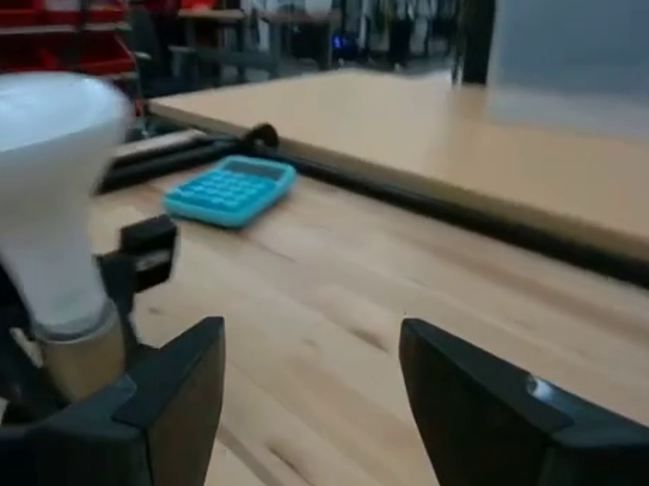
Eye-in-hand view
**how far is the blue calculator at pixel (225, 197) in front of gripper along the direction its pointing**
Estimated 15.7 inches.

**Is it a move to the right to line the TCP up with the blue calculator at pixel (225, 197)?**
No

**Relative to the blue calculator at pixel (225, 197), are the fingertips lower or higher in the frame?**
The fingertips are lower in the frame.

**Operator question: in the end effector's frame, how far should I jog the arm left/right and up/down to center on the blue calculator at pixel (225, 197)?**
Go 2.6 inches to the left and 2.5 inches down.

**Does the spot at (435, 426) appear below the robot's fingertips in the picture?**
Yes.

